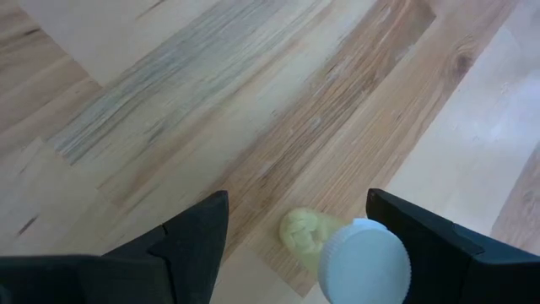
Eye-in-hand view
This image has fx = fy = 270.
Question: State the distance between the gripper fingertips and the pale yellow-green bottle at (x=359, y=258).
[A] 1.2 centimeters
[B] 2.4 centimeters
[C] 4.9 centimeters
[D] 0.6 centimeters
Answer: C

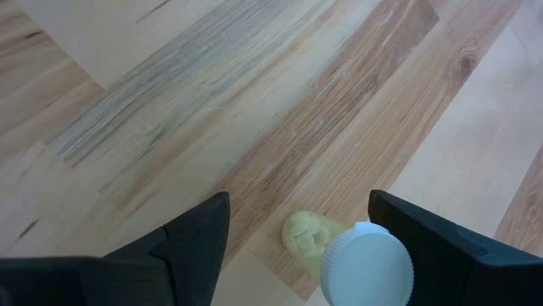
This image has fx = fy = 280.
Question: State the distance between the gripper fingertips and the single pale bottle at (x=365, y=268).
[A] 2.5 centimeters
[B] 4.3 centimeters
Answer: B

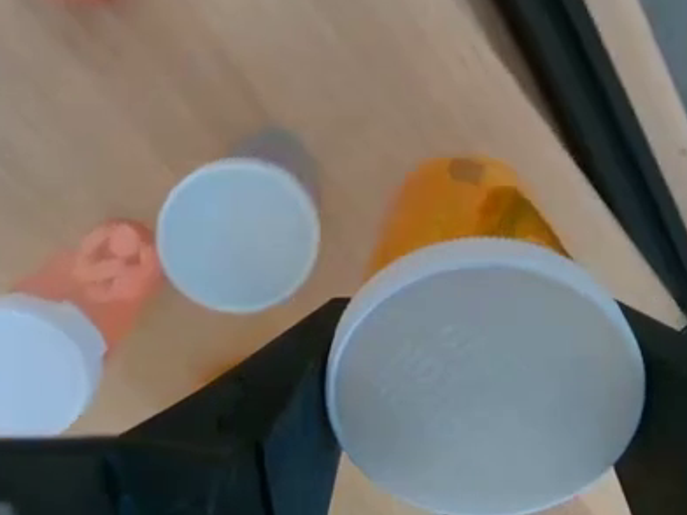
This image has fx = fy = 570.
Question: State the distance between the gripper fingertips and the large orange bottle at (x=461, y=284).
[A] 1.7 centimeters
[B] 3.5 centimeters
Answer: B

